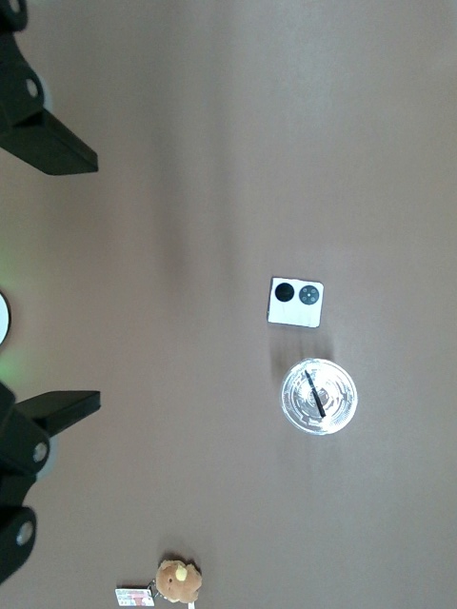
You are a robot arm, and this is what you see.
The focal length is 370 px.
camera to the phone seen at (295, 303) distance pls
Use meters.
0.608 metres or so.
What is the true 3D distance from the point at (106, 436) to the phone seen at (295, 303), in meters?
roughly 0.421 metres
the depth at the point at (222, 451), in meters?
About 0.636 metres.
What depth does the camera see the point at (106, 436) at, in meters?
I'd estimate 0.675 metres.
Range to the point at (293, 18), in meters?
The point at (293, 18) sits about 0.624 metres away.
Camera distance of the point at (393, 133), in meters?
Roughly 0.594 metres from the viewpoint.
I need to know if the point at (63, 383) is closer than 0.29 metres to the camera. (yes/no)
no
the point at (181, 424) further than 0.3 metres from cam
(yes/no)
yes
